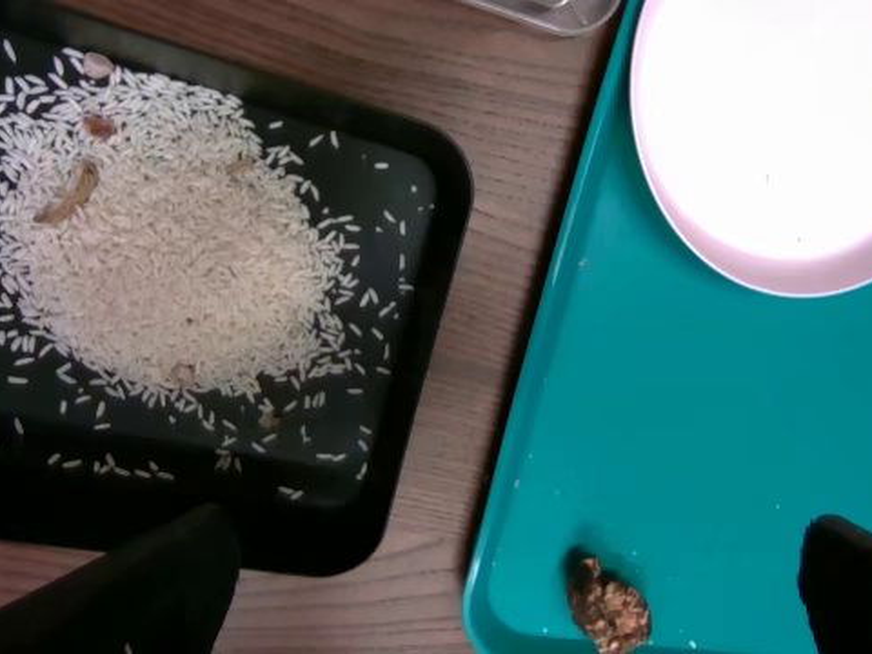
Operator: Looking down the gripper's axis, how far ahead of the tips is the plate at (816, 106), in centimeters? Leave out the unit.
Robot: 22.6
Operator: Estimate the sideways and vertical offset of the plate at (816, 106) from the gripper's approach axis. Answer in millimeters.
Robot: 140 to the right / 44 up
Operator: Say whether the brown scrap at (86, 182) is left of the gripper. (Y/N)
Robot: Y
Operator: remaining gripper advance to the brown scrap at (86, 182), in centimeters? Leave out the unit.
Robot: 15.2
